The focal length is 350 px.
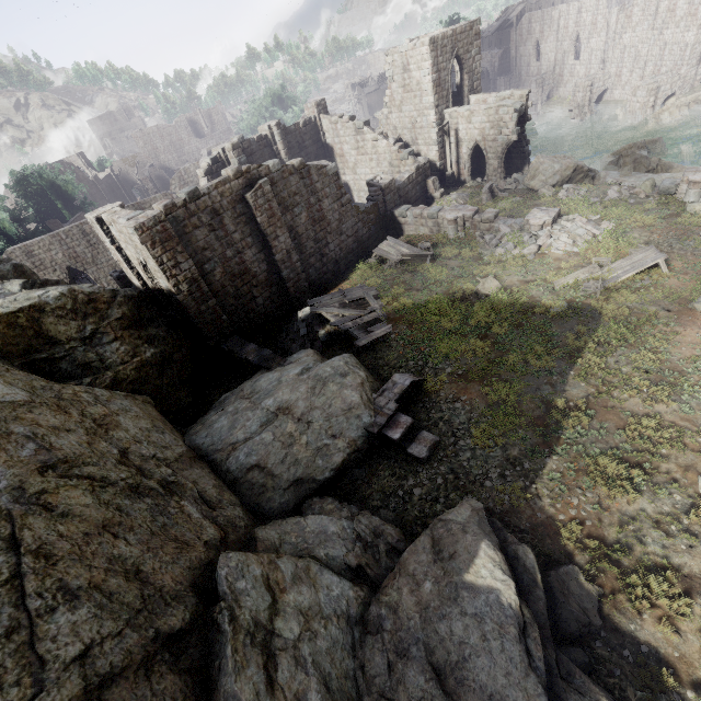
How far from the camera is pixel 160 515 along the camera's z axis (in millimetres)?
7359

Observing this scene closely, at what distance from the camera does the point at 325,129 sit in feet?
93.9

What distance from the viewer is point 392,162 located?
26.6m

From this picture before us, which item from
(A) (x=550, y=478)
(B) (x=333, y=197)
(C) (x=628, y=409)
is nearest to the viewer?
(A) (x=550, y=478)

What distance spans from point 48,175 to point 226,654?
62.8 metres

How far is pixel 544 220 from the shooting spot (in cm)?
1728

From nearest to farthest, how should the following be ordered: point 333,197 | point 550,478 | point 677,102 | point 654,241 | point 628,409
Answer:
point 550,478 < point 628,409 < point 654,241 < point 333,197 < point 677,102

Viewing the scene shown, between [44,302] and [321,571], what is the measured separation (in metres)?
12.0

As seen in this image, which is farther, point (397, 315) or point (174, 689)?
point (397, 315)

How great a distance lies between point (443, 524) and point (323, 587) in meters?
2.78

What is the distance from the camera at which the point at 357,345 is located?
47.9 ft

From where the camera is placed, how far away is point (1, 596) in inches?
181

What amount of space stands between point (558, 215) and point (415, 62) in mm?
17195

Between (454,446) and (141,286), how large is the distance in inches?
662

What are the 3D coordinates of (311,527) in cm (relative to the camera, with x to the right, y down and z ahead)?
(-94, 428, 848)

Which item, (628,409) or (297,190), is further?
(297,190)

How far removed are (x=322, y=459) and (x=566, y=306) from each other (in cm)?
1066

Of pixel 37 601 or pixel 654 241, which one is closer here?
pixel 37 601

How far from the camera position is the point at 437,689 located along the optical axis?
5.36m

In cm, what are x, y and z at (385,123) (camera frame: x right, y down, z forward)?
(302, -1992, 3072)

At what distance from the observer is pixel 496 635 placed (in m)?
5.70

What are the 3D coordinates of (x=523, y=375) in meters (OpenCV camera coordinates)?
(5.68, 0.81, 11.55)

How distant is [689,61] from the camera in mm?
33375
